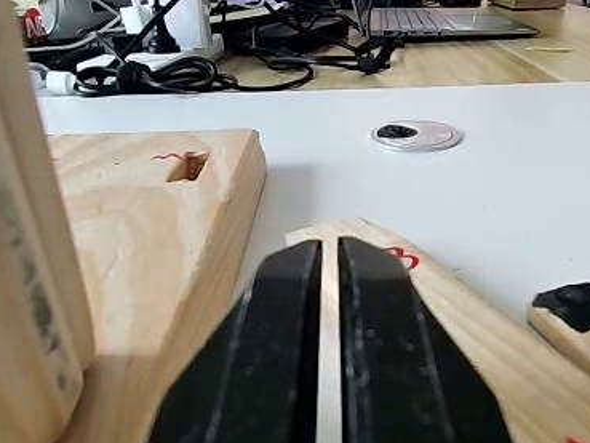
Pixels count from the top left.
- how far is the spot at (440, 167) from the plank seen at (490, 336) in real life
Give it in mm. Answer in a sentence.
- As the crow flies, the plank seen at (490, 336) to the spot at (440, 167) is 158 millimeters.
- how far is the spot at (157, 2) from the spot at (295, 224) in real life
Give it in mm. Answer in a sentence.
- As the crow flies, the spot at (295, 224) to the spot at (157, 2) is 414 millimeters.
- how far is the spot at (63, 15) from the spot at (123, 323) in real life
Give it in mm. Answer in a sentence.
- As the crow flies, the spot at (123, 323) to the spot at (63, 15) is 587 millimeters.
